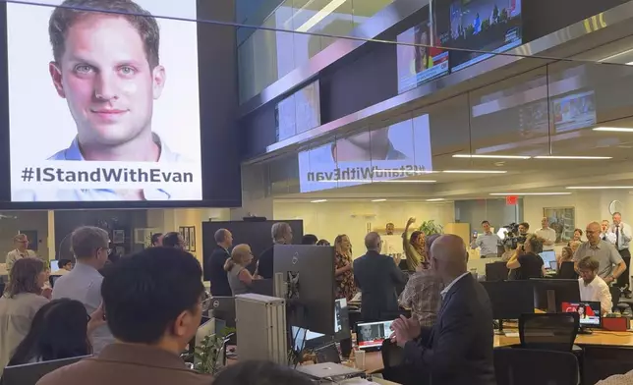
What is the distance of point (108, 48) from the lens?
25.7 ft

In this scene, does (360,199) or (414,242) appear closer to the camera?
(414,242)

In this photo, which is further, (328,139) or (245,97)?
(245,97)

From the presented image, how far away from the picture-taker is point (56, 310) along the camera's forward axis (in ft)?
9.41

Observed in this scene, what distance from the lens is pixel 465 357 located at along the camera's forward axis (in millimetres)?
2664

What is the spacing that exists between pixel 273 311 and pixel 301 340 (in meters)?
0.56

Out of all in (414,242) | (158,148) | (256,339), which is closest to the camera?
(256,339)

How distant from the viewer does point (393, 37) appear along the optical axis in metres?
5.55

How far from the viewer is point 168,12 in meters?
3.58

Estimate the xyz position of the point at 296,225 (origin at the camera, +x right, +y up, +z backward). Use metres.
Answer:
(-0.33, -0.54, -9.76)

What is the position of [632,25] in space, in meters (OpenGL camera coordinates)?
(1.95, 1.04, -3.64)

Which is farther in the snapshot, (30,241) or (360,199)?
(30,241)

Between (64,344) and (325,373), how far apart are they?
1281 mm

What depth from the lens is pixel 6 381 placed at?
231 cm

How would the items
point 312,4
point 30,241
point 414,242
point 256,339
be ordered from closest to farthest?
1. point 256,339
2. point 312,4
3. point 414,242
4. point 30,241

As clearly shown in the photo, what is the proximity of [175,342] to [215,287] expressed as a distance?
5.73 meters

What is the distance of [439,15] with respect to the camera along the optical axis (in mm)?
5000

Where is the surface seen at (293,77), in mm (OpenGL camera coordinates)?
(-303, 1513, -7730)

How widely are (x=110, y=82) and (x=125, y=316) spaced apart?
719 centimetres

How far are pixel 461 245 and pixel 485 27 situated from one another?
2270 mm

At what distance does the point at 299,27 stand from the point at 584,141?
2.96 meters

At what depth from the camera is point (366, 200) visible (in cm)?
908

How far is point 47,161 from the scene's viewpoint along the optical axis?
25.7 ft
